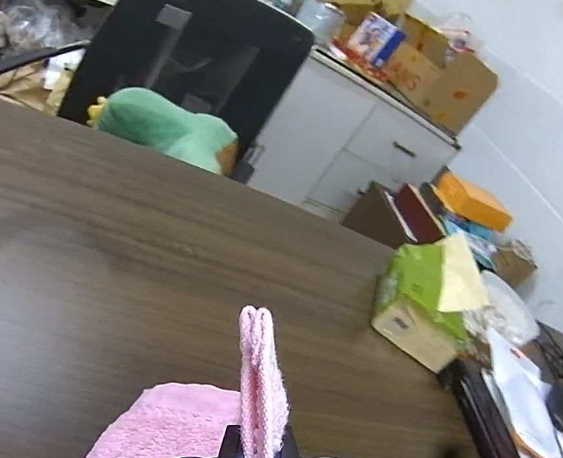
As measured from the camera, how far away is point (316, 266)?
52.0 centimetres

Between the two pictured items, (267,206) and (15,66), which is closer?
(267,206)

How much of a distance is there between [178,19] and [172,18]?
0.047 feet

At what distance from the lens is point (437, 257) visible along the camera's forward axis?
56.4cm

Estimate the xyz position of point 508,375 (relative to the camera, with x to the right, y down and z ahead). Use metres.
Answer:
(0.258, 0.154, 0.495)

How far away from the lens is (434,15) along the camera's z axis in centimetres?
201.7

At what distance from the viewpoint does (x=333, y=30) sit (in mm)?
1581

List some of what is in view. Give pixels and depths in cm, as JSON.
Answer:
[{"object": "green plush toy", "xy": [172, 129], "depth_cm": 93.4}]

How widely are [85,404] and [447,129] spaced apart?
1.81 metres

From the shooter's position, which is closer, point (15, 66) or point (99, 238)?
point (99, 238)

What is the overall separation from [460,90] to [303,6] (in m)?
0.65

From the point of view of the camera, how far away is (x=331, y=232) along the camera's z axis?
0.61 meters

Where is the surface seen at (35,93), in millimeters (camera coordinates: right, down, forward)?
(-689, -416, 1253)

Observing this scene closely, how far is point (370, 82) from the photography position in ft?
5.20

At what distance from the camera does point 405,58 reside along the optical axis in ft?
6.03

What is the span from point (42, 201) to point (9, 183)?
34 mm

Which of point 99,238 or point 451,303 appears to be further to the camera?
point 451,303

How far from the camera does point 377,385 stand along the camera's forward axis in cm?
42.2
